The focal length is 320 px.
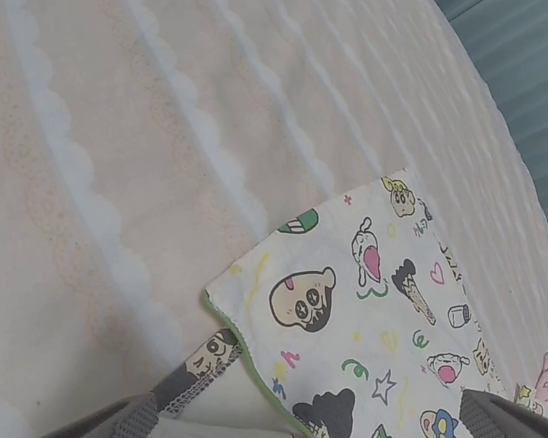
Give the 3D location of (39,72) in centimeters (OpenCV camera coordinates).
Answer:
(-12.0, -7.5, 13.9)

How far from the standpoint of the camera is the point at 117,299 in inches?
5.25

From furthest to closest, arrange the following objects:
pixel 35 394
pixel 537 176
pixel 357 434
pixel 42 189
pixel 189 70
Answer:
pixel 537 176 > pixel 189 70 > pixel 357 434 > pixel 42 189 > pixel 35 394

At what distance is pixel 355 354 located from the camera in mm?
196

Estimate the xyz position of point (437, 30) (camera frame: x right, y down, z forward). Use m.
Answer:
(0.417, -0.505, 0.725)

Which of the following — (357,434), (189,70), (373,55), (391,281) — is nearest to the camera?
(357,434)

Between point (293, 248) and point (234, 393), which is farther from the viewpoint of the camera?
point (293, 248)

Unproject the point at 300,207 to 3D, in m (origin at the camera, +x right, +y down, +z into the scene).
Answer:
(0.017, -0.008, 0.217)

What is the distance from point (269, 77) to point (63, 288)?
0.661ft

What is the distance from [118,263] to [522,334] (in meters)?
0.602

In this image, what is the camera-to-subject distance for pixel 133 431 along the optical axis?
80 millimetres

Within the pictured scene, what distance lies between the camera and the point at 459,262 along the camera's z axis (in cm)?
34.6

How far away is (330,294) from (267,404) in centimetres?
8.2

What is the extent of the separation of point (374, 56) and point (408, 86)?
7.5 cm

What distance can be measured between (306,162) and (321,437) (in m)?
0.181

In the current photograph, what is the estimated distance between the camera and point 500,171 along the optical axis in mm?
634

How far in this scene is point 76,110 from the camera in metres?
0.148

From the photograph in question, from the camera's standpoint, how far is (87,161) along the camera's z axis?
14.5 centimetres

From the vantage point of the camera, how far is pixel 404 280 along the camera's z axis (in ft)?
0.846

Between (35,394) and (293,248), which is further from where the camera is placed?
(293,248)

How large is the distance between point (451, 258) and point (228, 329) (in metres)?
0.255

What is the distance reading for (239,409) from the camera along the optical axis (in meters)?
0.140

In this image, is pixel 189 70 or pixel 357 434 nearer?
pixel 357 434
